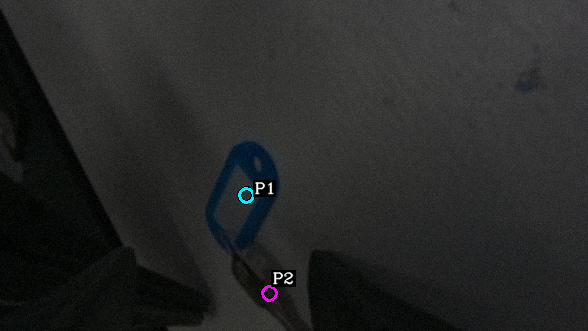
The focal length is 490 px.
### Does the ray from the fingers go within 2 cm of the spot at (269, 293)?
no

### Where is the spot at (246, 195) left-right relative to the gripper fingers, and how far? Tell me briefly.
Looks like 0.8 cm right.

